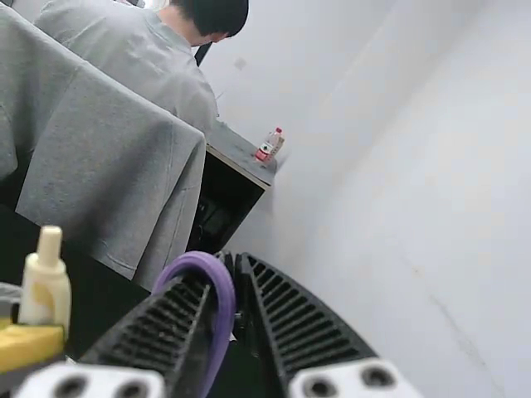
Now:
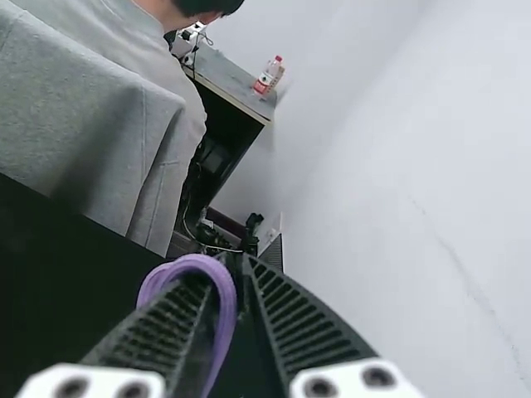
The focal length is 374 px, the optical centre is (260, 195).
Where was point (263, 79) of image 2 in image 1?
[264, 148]
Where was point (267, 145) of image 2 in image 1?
[267, 209]
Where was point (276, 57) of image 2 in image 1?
[277, 129]
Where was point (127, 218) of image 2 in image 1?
[133, 268]
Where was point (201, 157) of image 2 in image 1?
[202, 220]
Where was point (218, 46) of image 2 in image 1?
[224, 119]
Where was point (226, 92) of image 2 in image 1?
[230, 159]
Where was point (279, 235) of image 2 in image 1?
hidden
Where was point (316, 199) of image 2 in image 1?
[314, 261]
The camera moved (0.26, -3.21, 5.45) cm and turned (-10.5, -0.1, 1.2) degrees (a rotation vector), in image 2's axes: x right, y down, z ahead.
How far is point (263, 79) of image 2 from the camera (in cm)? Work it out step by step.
In image 1: (264, 148)
Lens distortion: small
Without the rotation = (264, 148) rotated by (10.5, 0.1, -1.2) degrees = (263, 76)
Parallax in y = 76 − 79 = -3 px, too small to triangulate
Depth by eye ≈ 187.5 cm
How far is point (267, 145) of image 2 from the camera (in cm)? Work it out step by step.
In image 1: (267, 209)
Lens distortion: small
Without the rotation = (267, 209) rotated by (10.5, 0.1, -1.2) degrees = (267, 140)
Parallax in y = 140 − 145 = -5 px, too small to triangulate
Depth by eye ≈ 183.6 cm
